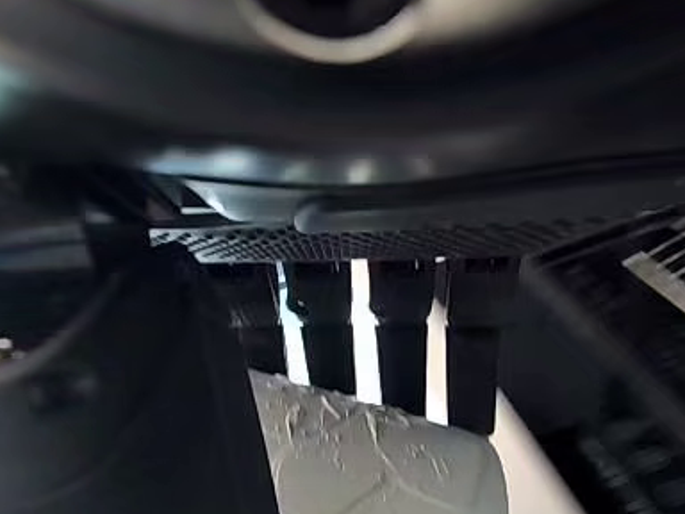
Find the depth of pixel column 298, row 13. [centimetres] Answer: 4.7 centimeters
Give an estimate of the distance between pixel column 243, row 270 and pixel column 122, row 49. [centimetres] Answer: 9.0 centimeters
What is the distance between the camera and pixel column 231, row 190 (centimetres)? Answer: 5.9 centimeters
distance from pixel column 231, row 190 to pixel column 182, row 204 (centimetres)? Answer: 0.7 centimeters
